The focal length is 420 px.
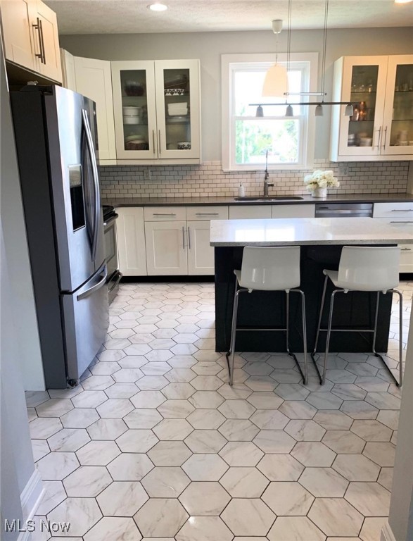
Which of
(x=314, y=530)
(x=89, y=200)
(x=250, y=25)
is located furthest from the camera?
(x=250, y=25)

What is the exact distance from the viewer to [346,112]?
3404mm

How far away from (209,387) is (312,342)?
877 mm

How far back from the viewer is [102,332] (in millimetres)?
3070

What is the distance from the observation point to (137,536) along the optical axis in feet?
5.22

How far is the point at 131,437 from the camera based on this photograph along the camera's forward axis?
215 cm

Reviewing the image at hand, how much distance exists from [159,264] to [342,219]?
206 cm

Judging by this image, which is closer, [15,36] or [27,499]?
[27,499]

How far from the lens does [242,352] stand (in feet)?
10.1

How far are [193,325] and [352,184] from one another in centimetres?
268

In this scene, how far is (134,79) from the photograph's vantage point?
4332mm

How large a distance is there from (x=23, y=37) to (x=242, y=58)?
273cm

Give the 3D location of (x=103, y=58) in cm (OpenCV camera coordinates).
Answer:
(-112, -229, 449)

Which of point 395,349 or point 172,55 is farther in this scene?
point 172,55

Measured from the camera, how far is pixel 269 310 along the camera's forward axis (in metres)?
2.95

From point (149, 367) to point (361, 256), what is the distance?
1568mm

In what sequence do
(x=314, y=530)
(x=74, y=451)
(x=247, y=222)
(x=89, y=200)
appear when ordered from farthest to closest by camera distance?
(x=247, y=222) → (x=89, y=200) → (x=74, y=451) → (x=314, y=530)

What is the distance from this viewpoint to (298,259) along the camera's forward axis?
250 cm

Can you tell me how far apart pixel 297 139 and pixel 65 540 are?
4404 mm

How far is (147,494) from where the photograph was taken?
178cm

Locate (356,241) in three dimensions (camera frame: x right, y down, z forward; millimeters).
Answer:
(919, -179, 2551)

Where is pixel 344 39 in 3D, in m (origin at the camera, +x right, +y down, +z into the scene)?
(1.47, -2.46, 4.45)

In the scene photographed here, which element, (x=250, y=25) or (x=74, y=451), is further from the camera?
(x=250, y=25)
